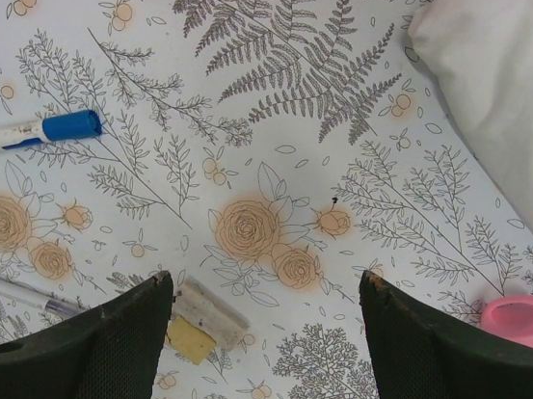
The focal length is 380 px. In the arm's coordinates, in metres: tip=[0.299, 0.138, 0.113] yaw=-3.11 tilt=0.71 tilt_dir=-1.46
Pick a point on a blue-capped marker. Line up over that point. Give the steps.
Blue-capped marker: at (82, 124)
Spot straight below the gripper: (277, 235)
Error right in the image ≈ -0.119 m
Error up in the image ≈ 0.070 m
Image right, in the arm's axes = (cos(yaw), sin(yaw)) = (cos(-3.11), sin(-3.11)) = (-1.000, -0.032)
Image up, in the arm's axes = (-sin(yaw), cos(yaw)) = (0.032, -1.000)
Move = error right * image right + error up * image up = -0.119 * (-1.000, -0.032) + 0.070 * (0.032, -1.000) = (0.121, -0.066) m
New position = tip + move = (0.299, 0.138) + (0.121, -0.066) = (0.420, 0.072) m
Distance to move = sqrt(0.121^2 + (-0.066)^2) = 0.138 m
Lined up before the move (within 0.02 m)? 0.138 >= 0.02, so no
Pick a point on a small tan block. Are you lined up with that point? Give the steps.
Small tan block: at (194, 344)
Spot straight below the gripper: (277, 235)
Error right in the image ≈ -0.056 m
Error up in the image ≈ -0.074 m
Image right, in the arm's axes = (cos(yaw), sin(yaw)) = (cos(-3.11), sin(-3.11)) = (-1.000, -0.032)
Image up, in the arm's axes = (-sin(yaw), cos(yaw)) = (0.032, -1.000)
Move = error right * image right + error up * image up = -0.056 * (-1.000, -0.032) + (-0.074) * (0.032, -1.000) = (0.054, 0.076) m
New position = tip + move = (0.299, 0.138) + (0.054, 0.076) = (0.353, 0.214) m
Distance to move = sqrt(0.054^2 + 0.076^2) = 0.093 m
Lined up (within 0.02 m)? 0.093 >= 0.02, so no
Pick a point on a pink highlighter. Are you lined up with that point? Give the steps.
Pink highlighter: at (525, 320)
Spot straight below the gripper: (277, 235)
Error right in the image ≈ 0.145 m
Error up in the image ≈ -0.044 m
Image right, in the arm's axes = (cos(yaw), sin(yaw)) = (cos(-3.11), sin(-3.11)) = (-1.000, -0.032)
Image up, in the arm's axes = (-sin(yaw), cos(yaw)) = (0.032, -1.000)
Move = error right * image right + error up * image up = 0.145 * (-1.000, -0.032) + (-0.044) * (0.032, -1.000) = (-0.146, 0.039) m
New position = tip + move = (0.299, 0.138) + (-0.146, 0.039) = (0.153, 0.177) m
Distance to move = sqrt((-0.146)^2 + 0.039^2) = 0.151 m
Lined up (within 0.02 m)? 0.151 >= 0.02, so no
